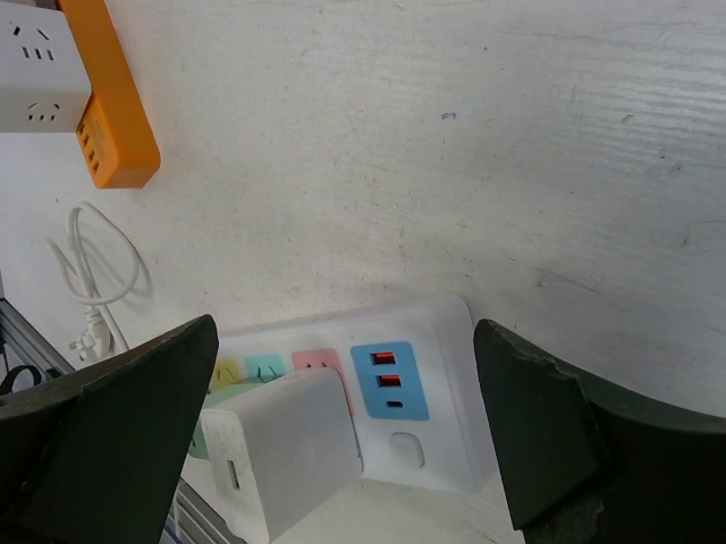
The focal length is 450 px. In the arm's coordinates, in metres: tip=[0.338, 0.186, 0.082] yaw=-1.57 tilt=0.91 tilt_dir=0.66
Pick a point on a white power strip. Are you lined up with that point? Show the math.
White power strip: pixel (402, 356)
Going straight down, the gripper lands at: (407, 304)
Error right in the picture ≈ 0.000 m
Error up in the picture ≈ -0.021 m
Picture right, in the arm's axes = (cos(yaw), sin(yaw)) = (cos(-1.57), sin(-1.57)) = (0.001, -1.000)
Picture up, in the arm's axes = (-sin(yaw), cos(yaw)) = (1.000, 0.001)
Move = error right * picture right + error up * picture up = 0.000 * (0.001, -1.000) + (-0.021) * (1.000, 0.001) = (-0.021, 0.000) m
Goal = tip + move = (0.338, 0.186) + (-0.021, 0.000) = (0.317, 0.186) m
Distance to move = sqrt((-0.021)^2 + 0.000^2) = 0.021 m
Lined up (within 0.02 m)? 0.021 >= 0.02, so no
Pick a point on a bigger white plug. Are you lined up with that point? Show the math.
Bigger white plug: pixel (280, 439)
Going straight down, the gripper lands at: (407, 304)
Error right in the picture ≈ -0.029 m
Error up in the picture ≈ -0.052 m
Picture right, in the arm's axes = (cos(yaw), sin(yaw)) = (cos(-1.57), sin(-1.57)) = (0.001, -1.000)
Picture up, in the arm's axes = (-sin(yaw), cos(yaw)) = (1.000, 0.001)
Move = error right * picture right + error up * picture up = -0.029 * (0.001, -1.000) + (-0.052) * (1.000, 0.001) = (-0.052, 0.029) m
Goal = tip + move = (0.338, 0.186) + (-0.052, 0.029) = (0.286, 0.215) m
Distance to move = sqrt((-0.052)^2 + 0.029^2) = 0.060 m
Lined up (within 0.02 m)? 0.060 >= 0.02, so no
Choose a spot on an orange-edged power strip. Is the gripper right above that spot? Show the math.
Orange-edged power strip: pixel (117, 141)
Going straight down, the gripper lands at: (407, 304)
Error right in the picture ≈ -0.233 m
Error up in the picture ≈ 0.075 m
Picture right, in the arm's axes = (cos(yaw), sin(yaw)) = (cos(-1.57), sin(-1.57)) = (0.001, -1.000)
Picture up, in the arm's axes = (-sin(yaw), cos(yaw)) = (1.000, 0.001)
Move = error right * picture right + error up * picture up = -0.233 * (0.001, -1.000) + 0.075 * (1.000, 0.001) = (0.075, 0.233) m
Goal = tip + move = (0.338, 0.186) + (0.075, 0.233) = (0.413, 0.419) m
Distance to move = sqrt(0.075^2 + 0.233^2) = 0.245 m
Lined up (within 0.02 m)? 0.245 >= 0.02, so no
